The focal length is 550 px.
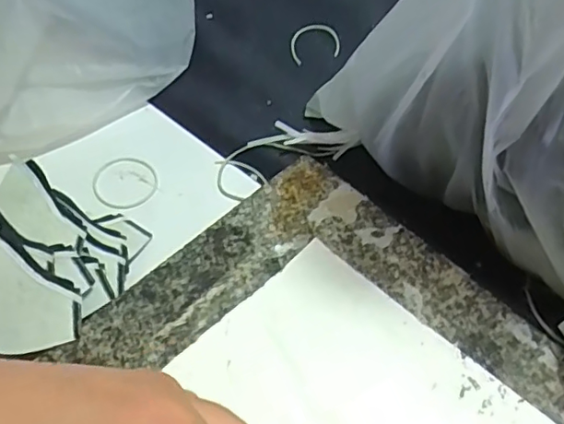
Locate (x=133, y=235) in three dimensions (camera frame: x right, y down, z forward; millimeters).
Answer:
(-104, 16, 387)

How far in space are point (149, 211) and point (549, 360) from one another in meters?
0.28

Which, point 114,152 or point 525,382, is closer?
point 525,382

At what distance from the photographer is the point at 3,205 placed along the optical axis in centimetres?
36.4

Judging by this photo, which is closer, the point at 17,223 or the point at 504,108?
the point at 504,108

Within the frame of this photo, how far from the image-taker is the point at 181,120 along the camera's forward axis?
458mm

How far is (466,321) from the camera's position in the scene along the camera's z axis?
0.33 m

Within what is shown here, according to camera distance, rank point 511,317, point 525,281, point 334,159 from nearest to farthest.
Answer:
point 511,317
point 525,281
point 334,159

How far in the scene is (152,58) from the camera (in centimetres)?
44.7

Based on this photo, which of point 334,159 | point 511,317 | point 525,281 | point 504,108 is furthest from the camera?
point 334,159

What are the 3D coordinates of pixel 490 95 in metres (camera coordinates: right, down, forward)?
(0.115, -0.064, 0.304)

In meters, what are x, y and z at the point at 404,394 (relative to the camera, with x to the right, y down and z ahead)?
(0.067, 0.100, 0.303)

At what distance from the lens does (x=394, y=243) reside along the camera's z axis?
0.36 meters

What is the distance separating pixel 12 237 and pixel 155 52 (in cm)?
18.8

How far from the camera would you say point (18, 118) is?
0.42 meters

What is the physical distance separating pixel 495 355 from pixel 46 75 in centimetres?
36.6

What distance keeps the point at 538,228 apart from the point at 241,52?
30.9 centimetres

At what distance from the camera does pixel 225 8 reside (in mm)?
554

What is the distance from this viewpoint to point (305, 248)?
0.36 metres

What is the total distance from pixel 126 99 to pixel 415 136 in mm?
237

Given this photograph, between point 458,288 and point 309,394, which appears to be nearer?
point 309,394

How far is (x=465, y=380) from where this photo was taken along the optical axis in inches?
12.30

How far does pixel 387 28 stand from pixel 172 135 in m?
0.20
